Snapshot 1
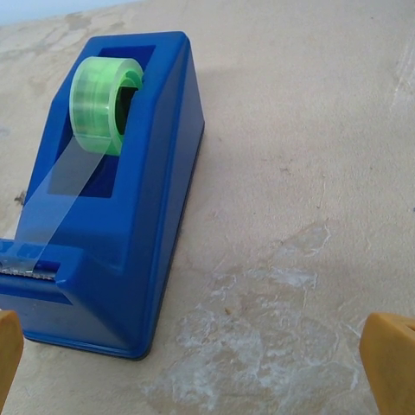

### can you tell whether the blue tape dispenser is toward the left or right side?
left

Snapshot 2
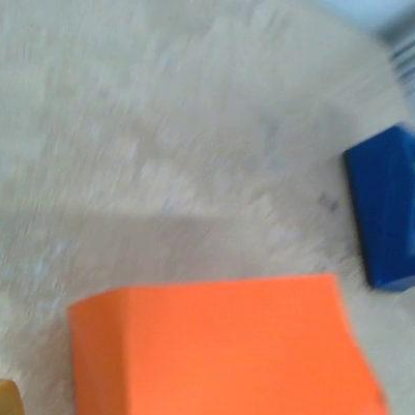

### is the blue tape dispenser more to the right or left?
right

